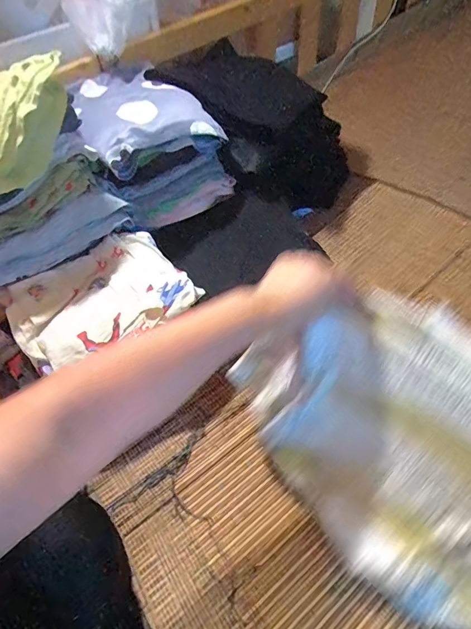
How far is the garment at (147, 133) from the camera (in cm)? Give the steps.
Edge pixels: (84, 140), (194, 97)
True size ~ 18.7 cm
Size in the image = sqrt((194 - 84)**2 + (140 - 97)**2) = 118 px
Focal length ~ 410 px
Depth = focal length * true size / size in the image = 410 * 18.7 / 118 = 65.0 cm
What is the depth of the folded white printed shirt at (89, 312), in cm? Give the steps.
Edge pixels: (21, 351), (184, 271)
True size ~ 23.7 cm
Size in the image = sqrt((184 - 21)**2 + (351 - 271)**2) = 182 px
Depth = focal length * true size / size in the image = 410 * 23.7 / 182 = 53.4 cm
